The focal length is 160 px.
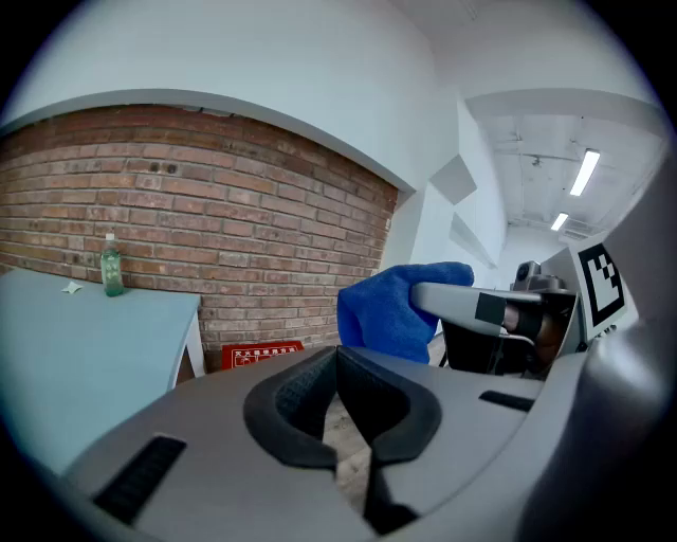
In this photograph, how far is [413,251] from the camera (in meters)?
0.83

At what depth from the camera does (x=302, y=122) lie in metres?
0.42

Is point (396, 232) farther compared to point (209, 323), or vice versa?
point (396, 232)

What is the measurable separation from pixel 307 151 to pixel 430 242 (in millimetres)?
829

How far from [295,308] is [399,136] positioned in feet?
3.23

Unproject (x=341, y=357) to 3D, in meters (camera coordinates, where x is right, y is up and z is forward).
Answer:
(0.001, -0.057, 0.097)

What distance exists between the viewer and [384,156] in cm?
61.5

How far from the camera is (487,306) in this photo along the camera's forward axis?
3.61 inches

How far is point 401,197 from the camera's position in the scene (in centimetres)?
90.2

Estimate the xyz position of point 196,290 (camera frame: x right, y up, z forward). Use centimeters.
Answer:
(-55.1, -7.9, 49.4)

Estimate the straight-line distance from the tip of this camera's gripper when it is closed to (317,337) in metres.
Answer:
0.86

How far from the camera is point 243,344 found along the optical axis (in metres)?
0.60

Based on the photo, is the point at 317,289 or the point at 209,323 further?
the point at 317,289

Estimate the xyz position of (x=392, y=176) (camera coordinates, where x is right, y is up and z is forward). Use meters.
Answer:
(0.269, 0.471, 0.714)

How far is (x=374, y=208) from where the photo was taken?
0.86 m

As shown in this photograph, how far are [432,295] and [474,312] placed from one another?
0.118ft

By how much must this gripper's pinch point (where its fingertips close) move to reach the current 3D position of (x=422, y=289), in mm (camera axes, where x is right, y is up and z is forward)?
(62, 37, 15)

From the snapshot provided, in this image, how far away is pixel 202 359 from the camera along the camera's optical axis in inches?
19.98

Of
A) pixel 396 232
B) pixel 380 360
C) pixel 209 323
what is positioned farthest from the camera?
pixel 396 232

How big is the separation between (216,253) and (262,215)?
8.99 inches

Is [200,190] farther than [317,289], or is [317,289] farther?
[317,289]

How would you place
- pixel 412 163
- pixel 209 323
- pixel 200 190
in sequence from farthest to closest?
1. pixel 412 163
2. pixel 209 323
3. pixel 200 190

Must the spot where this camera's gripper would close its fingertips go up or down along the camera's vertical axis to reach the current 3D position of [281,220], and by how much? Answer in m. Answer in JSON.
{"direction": "up", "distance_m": 0.254}

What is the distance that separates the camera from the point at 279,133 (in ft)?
1.63

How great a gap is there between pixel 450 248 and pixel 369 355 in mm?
1416

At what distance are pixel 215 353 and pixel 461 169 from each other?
163.6 cm

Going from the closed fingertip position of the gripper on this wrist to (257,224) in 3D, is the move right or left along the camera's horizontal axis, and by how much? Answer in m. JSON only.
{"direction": "left", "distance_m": 0.323}
